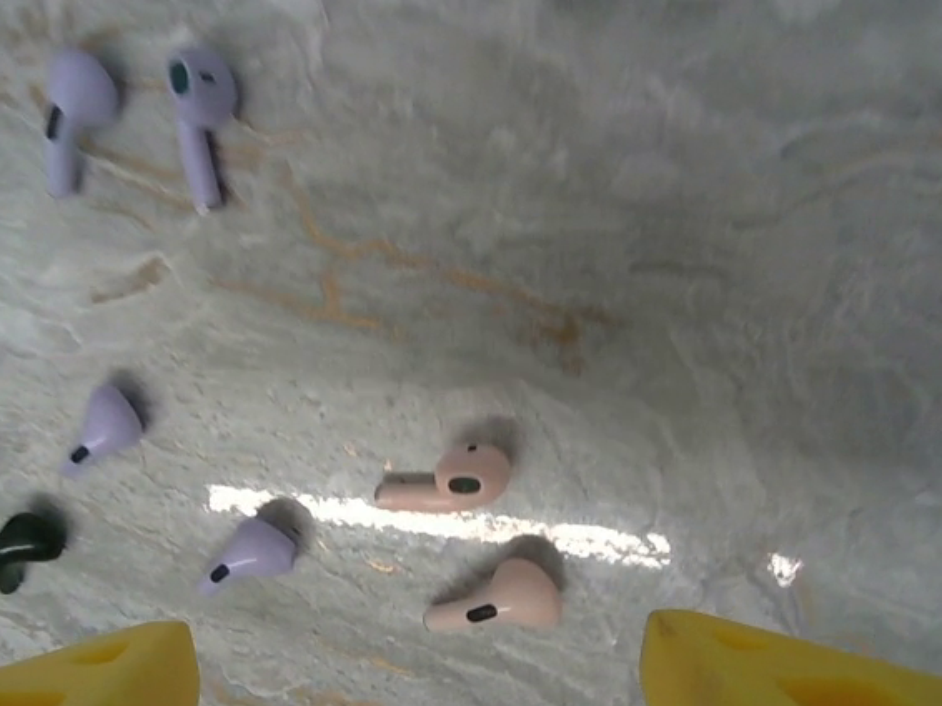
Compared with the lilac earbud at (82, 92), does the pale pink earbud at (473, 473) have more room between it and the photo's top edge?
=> Yes.
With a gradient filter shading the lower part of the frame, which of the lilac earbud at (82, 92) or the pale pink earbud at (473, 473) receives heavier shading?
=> The pale pink earbud.
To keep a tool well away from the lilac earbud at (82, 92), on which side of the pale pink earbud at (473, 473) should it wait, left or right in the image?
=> Right.
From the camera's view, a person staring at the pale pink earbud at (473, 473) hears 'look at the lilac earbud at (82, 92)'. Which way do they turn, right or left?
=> Left.
